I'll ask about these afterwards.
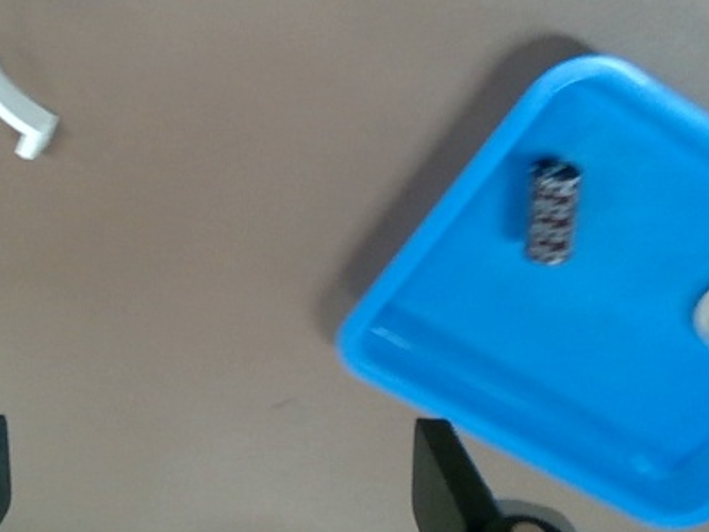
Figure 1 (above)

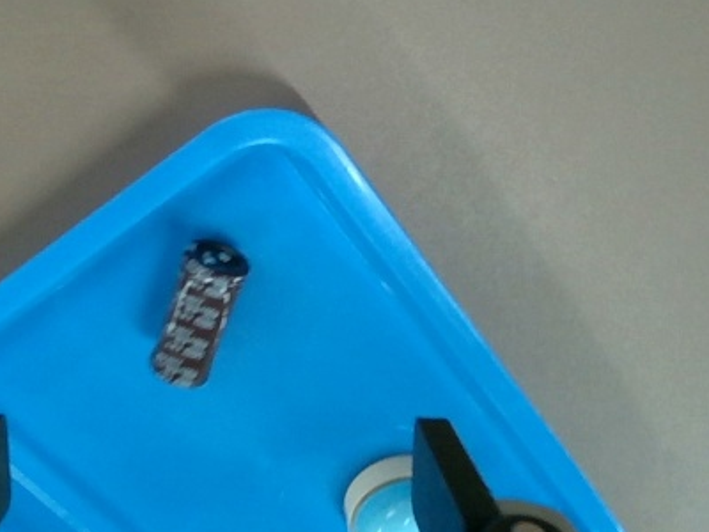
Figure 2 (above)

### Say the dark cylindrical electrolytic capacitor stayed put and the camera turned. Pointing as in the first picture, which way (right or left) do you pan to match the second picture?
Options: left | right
right

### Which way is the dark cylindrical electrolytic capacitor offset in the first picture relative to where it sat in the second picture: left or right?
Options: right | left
right

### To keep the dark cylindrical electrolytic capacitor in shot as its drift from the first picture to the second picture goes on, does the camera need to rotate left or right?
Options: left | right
left

